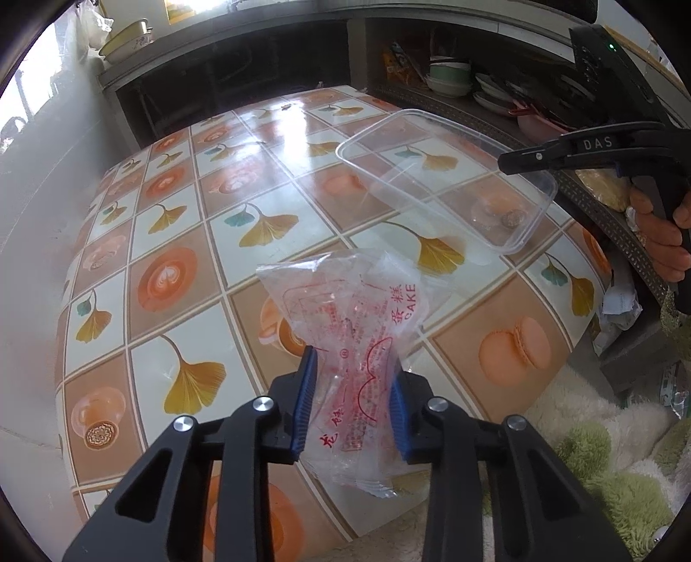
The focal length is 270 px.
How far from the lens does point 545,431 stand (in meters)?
0.110

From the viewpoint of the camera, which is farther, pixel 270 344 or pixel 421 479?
pixel 270 344

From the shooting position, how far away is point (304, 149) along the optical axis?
277mm

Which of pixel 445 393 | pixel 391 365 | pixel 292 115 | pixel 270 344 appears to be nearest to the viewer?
pixel 391 365

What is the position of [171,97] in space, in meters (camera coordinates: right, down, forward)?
(-0.928, -1.025, 0.890)

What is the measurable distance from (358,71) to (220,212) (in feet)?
3.350

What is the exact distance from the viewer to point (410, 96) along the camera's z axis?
734 millimetres

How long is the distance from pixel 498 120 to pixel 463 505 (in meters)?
0.890

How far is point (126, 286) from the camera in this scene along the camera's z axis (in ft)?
0.595

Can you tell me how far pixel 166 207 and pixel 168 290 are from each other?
0.427ft

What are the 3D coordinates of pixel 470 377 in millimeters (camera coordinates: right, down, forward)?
(70, 49, 133)

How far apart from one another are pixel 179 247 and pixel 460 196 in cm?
25.8

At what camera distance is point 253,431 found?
0.061 m

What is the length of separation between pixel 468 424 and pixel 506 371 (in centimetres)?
9.4

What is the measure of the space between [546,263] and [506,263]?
0.137ft

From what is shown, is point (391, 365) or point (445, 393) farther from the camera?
point (445, 393)

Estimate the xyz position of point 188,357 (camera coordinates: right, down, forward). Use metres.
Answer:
(-0.103, 0.043, 0.148)

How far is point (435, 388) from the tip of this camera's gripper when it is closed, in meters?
0.052

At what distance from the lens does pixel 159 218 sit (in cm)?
23.1

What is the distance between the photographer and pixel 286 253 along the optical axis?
190mm

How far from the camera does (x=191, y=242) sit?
0.205m

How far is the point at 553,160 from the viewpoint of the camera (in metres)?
0.124

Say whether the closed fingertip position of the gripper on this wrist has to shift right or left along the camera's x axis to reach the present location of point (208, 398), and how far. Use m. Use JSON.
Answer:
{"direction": "left", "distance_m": 0.081}

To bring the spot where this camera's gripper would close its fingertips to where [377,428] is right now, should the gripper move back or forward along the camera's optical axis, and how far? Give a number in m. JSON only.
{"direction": "back", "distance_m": 0.040}

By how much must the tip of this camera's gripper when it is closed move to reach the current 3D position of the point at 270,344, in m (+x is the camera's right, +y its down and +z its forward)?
(-0.045, -0.003, 0.022)

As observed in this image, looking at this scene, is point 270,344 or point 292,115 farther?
point 292,115

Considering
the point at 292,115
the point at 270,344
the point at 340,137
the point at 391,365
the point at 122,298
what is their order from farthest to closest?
1. the point at 292,115
2. the point at 340,137
3. the point at 122,298
4. the point at 270,344
5. the point at 391,365
